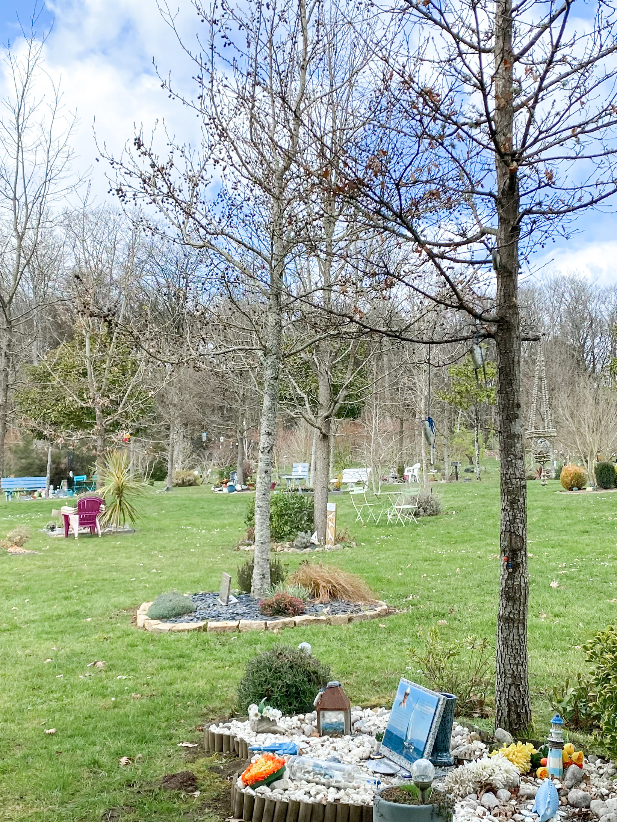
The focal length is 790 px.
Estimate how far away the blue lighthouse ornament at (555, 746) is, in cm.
392.2
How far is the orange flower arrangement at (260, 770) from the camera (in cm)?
405.1
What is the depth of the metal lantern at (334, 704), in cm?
477.0
